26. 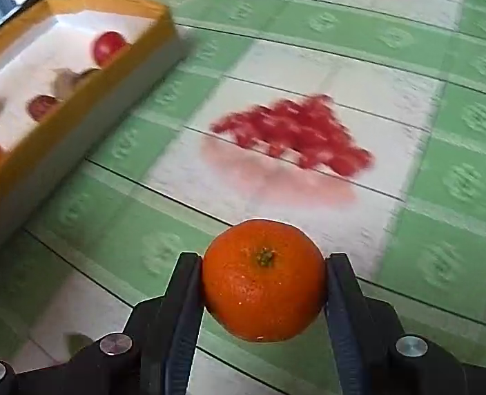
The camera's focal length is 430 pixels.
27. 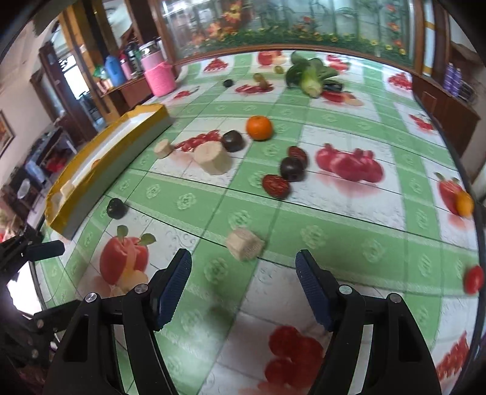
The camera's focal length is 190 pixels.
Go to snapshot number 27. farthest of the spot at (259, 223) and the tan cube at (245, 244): The spot at (259, 223)
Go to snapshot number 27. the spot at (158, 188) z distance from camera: 8.6 in
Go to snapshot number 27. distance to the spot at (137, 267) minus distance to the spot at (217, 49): -32.6 in
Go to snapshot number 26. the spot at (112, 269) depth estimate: 8.2 in
